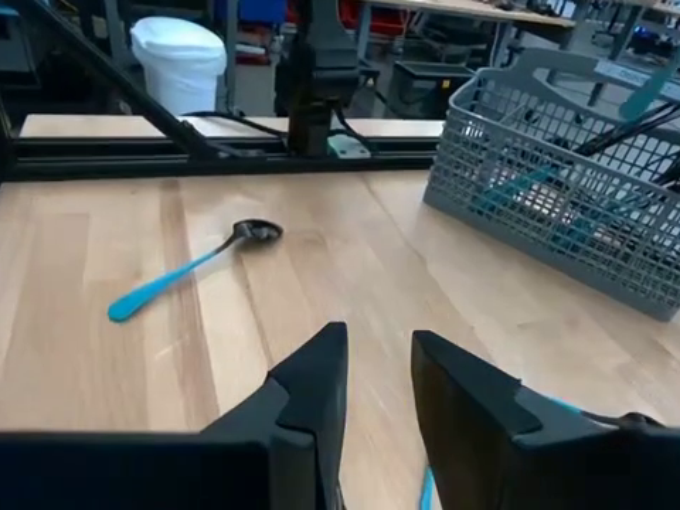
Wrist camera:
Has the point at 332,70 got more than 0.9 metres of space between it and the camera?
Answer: nope
